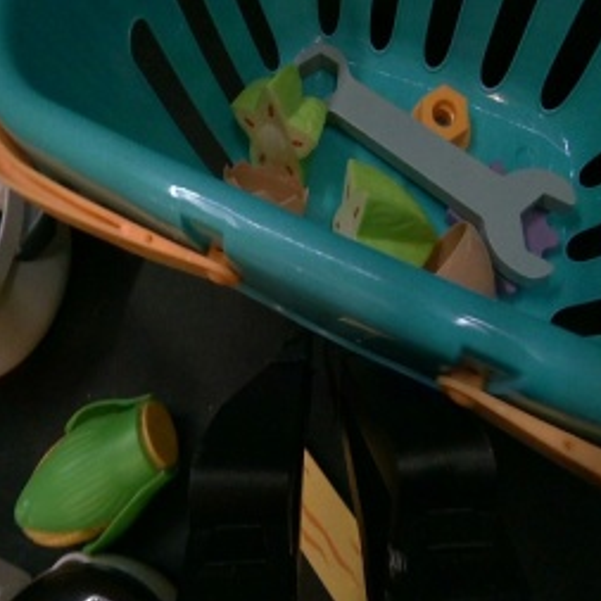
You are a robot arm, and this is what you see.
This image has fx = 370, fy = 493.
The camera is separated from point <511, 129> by 0.178 m.
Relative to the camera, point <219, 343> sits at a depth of 0.194 m.
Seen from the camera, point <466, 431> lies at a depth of 0.075 m.
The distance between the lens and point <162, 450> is 0.164 m.
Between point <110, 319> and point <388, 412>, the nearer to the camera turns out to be point <388, 412>.
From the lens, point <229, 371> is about 0.190 m away.
